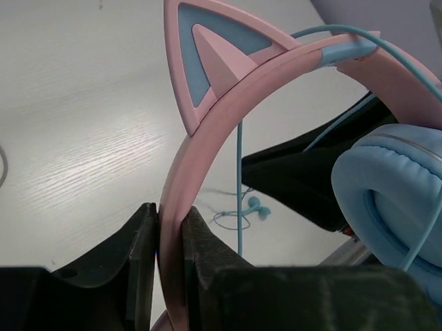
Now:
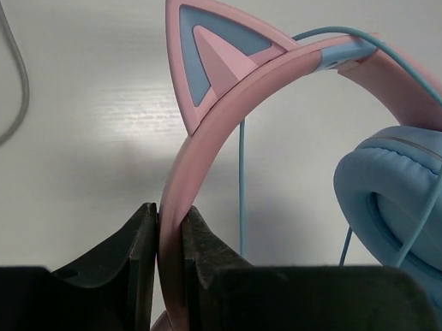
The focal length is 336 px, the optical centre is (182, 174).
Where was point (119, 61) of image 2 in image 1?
[48, 126]
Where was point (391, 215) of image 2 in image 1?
moved
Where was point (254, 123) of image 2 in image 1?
[133, 136]
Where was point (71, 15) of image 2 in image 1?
[14, 110]
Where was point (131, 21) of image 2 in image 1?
[48, 104]
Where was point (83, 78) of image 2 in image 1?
[32, 140]
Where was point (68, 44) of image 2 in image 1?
[18, 125]
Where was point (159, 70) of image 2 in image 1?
[72, 124]
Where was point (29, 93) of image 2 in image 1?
[6, 156]
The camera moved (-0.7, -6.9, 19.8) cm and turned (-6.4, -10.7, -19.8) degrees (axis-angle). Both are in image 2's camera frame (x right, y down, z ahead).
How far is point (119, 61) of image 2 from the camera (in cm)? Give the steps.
Match in image 1: (48, 126)
Lens distortion: small
With the camera's turn undone = (48, 126) rotated by (6.4, 10.7, 19.8) degrees = (142, 59)
Parallax in x = 142 - 119 = 23 px
Pixels from centre = 142 - 182 = -40 px
Depth = (focal length * move right - pixels from centre * move ahead) / parallax = (336 * (-0.7) - (-40) * 19.8) / 23 = (-235.2 - (-792)) / 23 = 556.8 / 23 = 24.2 cm
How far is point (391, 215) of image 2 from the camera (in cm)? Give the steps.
Match in image 1: it moved, so can't triangulate
Estimated depth: about 14.0 cm
